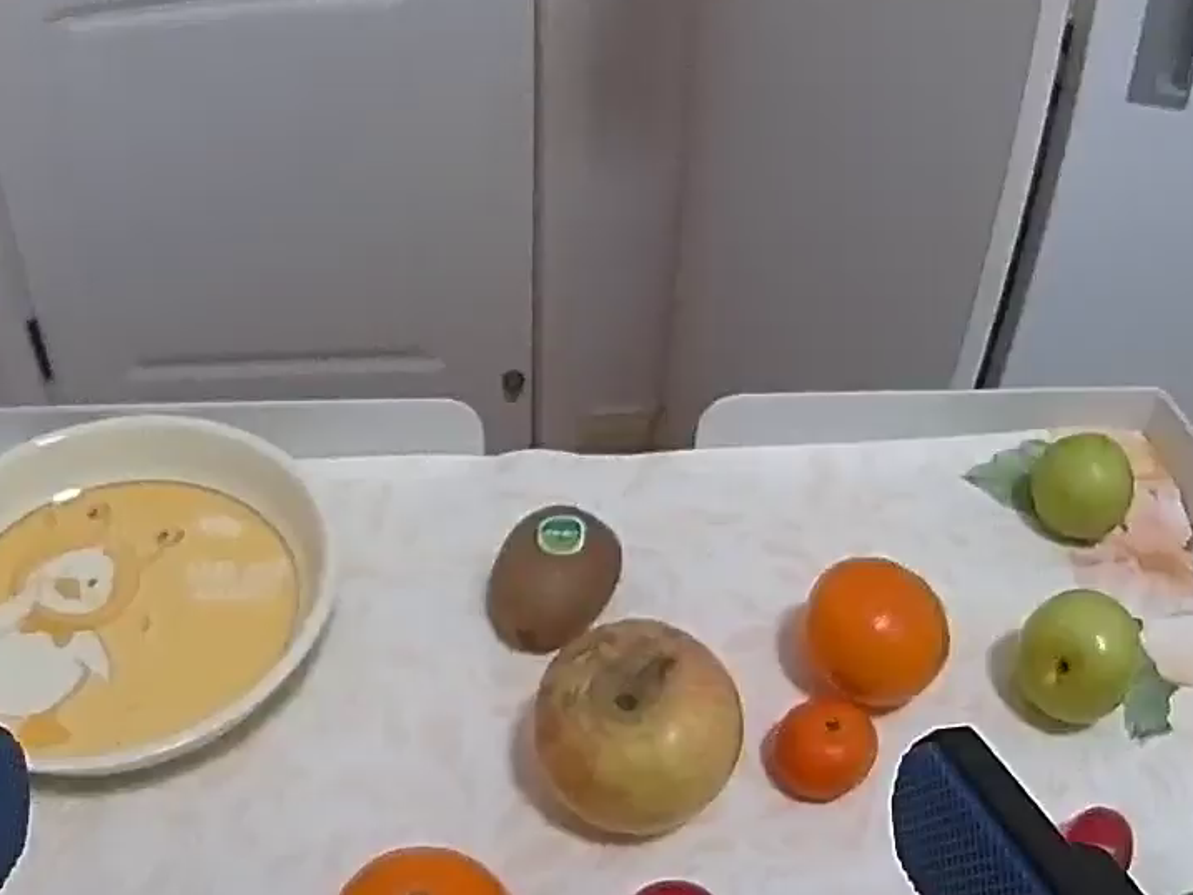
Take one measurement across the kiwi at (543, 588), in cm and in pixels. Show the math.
Actual size: about 6.0 cm
Endpoints: (508, 642), (592, 517)
Size in the image = sqrt((592 - 508)^2 + (642 - 517)^2) = 151 px
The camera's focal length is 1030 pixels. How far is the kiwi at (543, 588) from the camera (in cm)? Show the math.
Distance = focal length * actual size / size in the image = 1030 * 6.0 / 151 = 40.9 cm
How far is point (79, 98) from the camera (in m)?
1.208
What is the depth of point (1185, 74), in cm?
42.7
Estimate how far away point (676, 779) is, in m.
0.299
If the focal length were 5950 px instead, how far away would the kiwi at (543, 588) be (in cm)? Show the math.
Distance = focal length * actual size / size in the image = 5950 * 6.0 / 151 = 236.4 cm
